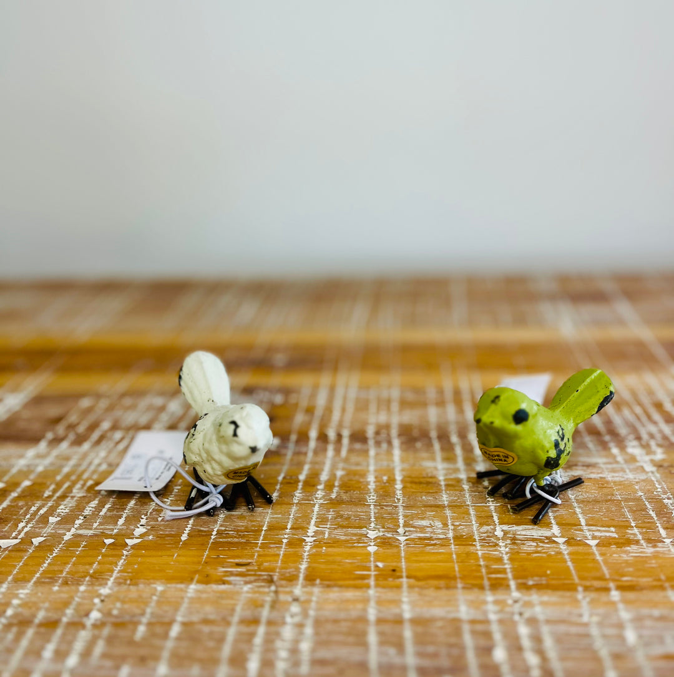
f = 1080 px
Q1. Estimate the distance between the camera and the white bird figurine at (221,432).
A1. It's roughly 36.6 centimetres from the lens.

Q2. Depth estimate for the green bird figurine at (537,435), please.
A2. That's 36.9 centimetres.

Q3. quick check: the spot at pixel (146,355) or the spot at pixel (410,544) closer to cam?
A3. I'd say the spot at pixel (410,544).

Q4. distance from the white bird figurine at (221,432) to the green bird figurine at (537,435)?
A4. approx 10.8 centimetres

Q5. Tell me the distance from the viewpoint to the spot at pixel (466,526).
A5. About 38.0 centimetres from the camera.

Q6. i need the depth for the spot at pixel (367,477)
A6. The spot at pixel (367,477) sits about 41.5 centimetres away.

